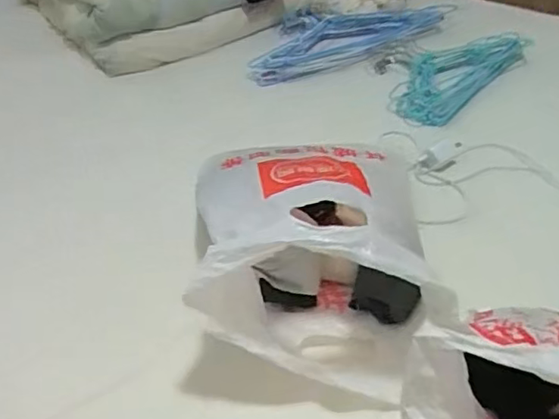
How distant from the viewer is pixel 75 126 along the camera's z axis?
0.959 metres

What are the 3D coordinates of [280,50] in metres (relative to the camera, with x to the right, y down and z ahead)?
(0.000, -0.298, 1.051)

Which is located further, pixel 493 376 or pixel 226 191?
pixel 226 191

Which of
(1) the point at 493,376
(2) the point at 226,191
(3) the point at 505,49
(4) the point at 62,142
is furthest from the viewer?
(3) the point at 505,49

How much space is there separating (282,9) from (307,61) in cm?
19.6

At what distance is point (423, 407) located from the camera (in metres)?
0.425

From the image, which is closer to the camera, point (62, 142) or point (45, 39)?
point (62, 142)

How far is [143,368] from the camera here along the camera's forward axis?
571mm

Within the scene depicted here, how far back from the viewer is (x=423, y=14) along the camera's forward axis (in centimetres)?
114.2

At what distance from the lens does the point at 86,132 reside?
3.192ft

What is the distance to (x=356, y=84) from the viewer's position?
39.64 inches

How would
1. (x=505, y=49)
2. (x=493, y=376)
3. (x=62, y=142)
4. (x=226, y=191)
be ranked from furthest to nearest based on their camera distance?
1. (x=505, y=49)
2. (x=62, y=142)
3. (x=226, y=191)
4. (x=493, y=376)

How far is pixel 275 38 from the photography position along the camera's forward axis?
113.2cm

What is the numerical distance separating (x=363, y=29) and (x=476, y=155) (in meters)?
0.432

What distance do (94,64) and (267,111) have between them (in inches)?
13.71

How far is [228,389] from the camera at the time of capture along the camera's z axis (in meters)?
0.564

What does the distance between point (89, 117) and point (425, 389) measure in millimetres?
771

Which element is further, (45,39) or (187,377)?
(45,39)

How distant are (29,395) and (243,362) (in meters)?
0.206

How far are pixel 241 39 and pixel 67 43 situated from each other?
351 mm

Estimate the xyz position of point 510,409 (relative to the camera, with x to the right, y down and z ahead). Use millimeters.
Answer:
(189, 164, 533)

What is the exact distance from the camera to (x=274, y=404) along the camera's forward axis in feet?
1.814

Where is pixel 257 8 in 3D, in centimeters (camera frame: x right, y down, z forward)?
(-4.6, -41.3, 114.4)
